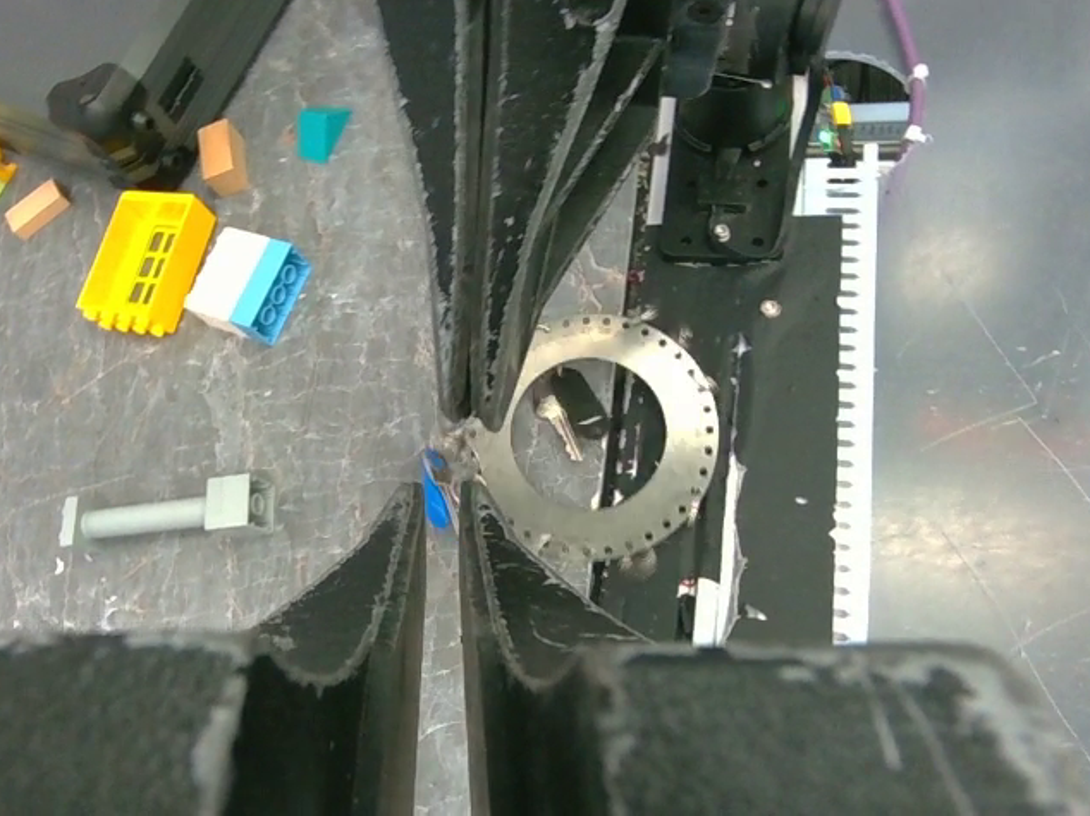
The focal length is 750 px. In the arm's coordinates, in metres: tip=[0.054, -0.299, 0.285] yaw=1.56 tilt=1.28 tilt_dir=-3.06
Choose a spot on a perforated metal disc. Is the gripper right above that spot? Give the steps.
Perforated metal disc: pixel (563, 531)
Going straight down, the gripper lands at: (593, 626)
Error right in the picture: about -0.013 m
Error up in the picture: about 0.051 m
Picture right, in the arm's axes = (cos(yaw), sin(yaw)) = (cos(1.56), sin(1.56)) = (0.011, 1.000)
Picture up, in the arm's axes = (-sin(yaw), cos(yaw)) = (-1.000, 0.011)
Move = error right * picture right + error up * picture up = -0.013 * (0.011, 1.000) + 0.051 * (-1.000, 0.011) = (-0.051, -0.012) m
New position = tip + move = (0.054, -0.299) + (-0.051, -0.012) = (0.003, -0.311) m
Distance to move = sqrt((-0.051)^2 + (-0.012)^2) = 0.052 m
Lined up (within 0.02 m)? 0.052 >= 0.02, so no
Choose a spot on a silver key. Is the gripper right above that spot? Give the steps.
Silver key: pixel (547, 404)
Going straight down, the gripper lands at: (593, 626)
Error right in the picture: about -0.016 m
Error up in the picture: about 0.127 m
Picture right, in the arm's axes = (cos(yaw), sin(yaw)) = (cos(1.56), sin(1.56)) = (0.011, 1.000)
Picture up, in the arm's axes = (-sin(yaw), cos(yaw)) = (-1.000, 0.011)
Move = error right * picture right + error up * picture up = -0.016 * (0.011, 1.000) + 0.127 * (-1.000, 0.011) = (-0.127, -0.015) m
New position = tip + move = (0.054, -0.299) + (-0.127, -0.015) = (-0.073, -0.314) m
Distance to move = sqrt((-0.127)^2 + (-0.015)^2) = 0.128 m
Lined up (within 0.02 m)? 0.128 >= 0.02, so no
